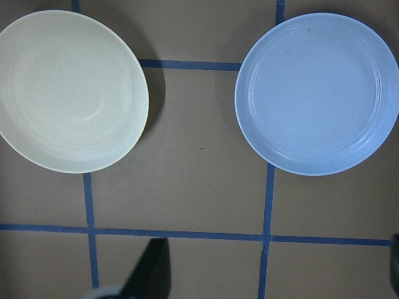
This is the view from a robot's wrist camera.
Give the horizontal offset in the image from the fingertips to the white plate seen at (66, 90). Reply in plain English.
My estimate is 0.245 m to the left.

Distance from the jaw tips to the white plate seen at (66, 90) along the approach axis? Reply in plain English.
Still 0.301 m.

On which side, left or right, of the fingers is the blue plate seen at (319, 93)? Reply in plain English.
Right!

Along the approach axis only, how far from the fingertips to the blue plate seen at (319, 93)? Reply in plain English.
Roughly 0.299 m.

